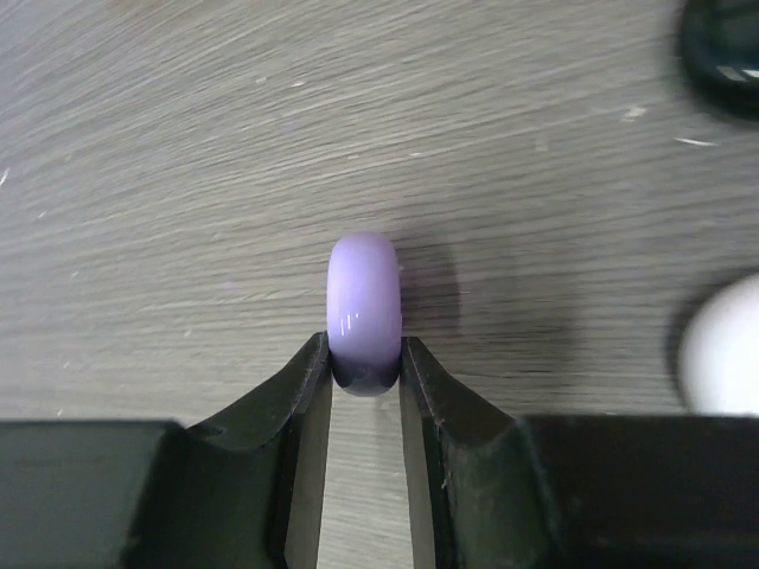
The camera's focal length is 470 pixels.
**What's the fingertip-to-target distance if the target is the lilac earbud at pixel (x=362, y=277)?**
3.3 centimeters.

